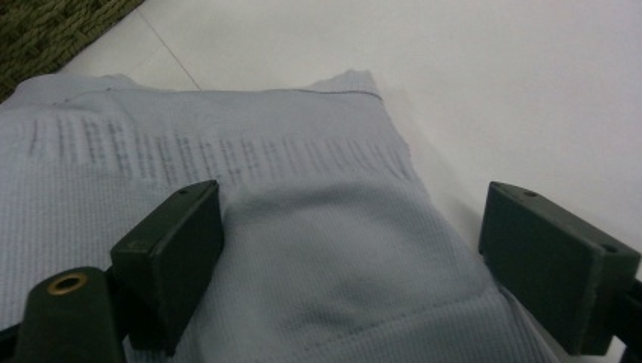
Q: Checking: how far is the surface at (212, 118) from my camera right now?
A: 4.9 inches
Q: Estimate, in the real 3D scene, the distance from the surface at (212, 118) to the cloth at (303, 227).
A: 2.3 inches
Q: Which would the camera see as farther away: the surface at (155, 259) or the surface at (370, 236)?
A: the surface at (370, 236)
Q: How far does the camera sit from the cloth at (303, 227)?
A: 3.8 inches
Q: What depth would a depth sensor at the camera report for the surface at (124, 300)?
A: 2.6 inches
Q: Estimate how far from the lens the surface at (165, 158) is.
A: 4.4 inches
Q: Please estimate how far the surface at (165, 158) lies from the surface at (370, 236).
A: 2.9 inches
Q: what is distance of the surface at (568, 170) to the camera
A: 4.3 inches
